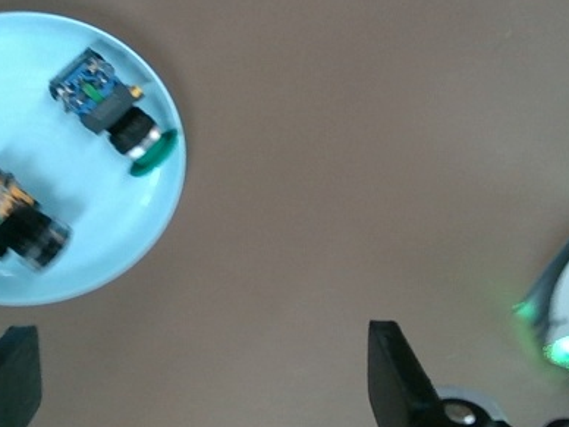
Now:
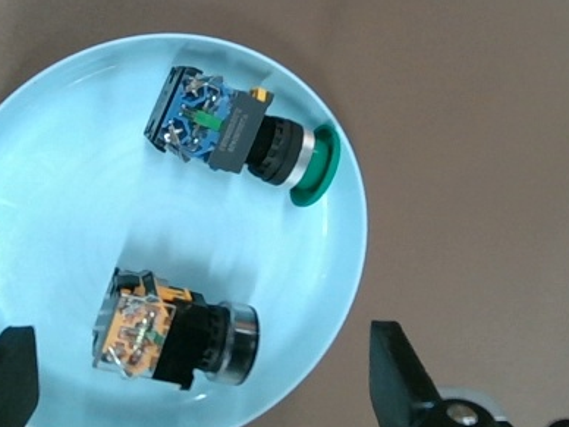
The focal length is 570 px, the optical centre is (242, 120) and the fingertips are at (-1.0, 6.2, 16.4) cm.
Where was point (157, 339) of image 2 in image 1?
out of view
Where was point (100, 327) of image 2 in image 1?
out of view
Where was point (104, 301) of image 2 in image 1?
out of view
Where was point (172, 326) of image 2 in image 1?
[11, 215]
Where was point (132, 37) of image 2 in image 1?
[67, 18]
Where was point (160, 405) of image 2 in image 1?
out of view
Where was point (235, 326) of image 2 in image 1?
[52, 234]
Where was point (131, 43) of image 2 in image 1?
[65, 21]
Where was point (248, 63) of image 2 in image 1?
[139, 68]
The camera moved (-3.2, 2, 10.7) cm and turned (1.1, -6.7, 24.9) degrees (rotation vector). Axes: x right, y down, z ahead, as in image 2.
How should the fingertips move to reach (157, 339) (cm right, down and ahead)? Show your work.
Match in image 1: out of view, so can't triangulate
Depth: about 23.1 cm
Right of the camera = (x - centre x) * depth / focal length = (157 - 242) * 23.1 / 570 = -3.4 cm
Down from the camera = (y - centre y) * depth / focal length = (339 - 120) * 23.1 / 570 = 8.9 cm
From the fingertips = (right, down, depth) - fingertips = (-3.4, 8.9, 23.1) - (-1.0, 6.2, 16.4) = (-2.4, 2.7, 6.7) cm
Would the fingertips close on that exact spot? no
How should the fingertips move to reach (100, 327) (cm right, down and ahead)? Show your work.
Match in image 1: out of view, so can't triangulate
Depth: about 23.5 cm
Right of the camera = (x - centre x) * depth / focal length = (100 - 242) * 23.5 / 570 = -5.9 cm
Down from the camera = (y - centre y) * depth / focal length = (327 - 120) * 23.5 / 570 = 8.5 cm
From the fingertips = (right, down, depth) - fingertips = (-5.9, 8.5, 23.5) - (-1.0, 6.2, 16.4) = (-4.9, 2.3, 7.1) cm
Would the fingertips close on that exact spot? no
